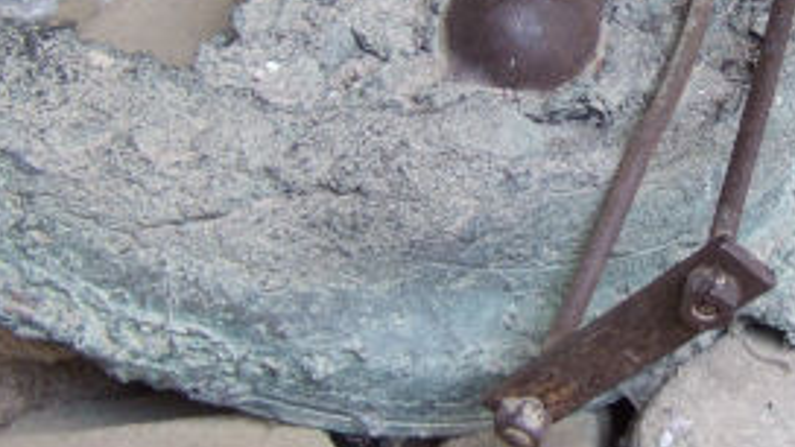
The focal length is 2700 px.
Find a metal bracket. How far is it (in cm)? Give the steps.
Location: (629, 340)
Edge pixels: (495, 425), (755, 258)
Span in the image = √((755 − 495)² + (425 − 258)²) = 309 px
Physical span ≈ 18.3 cm
Distance from the camera = focal length × physical span / span in the image = 2700 × 18.3 / 309 = 159.9 cm
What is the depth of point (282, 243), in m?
1.636
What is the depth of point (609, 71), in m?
1.748
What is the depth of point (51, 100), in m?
1.623
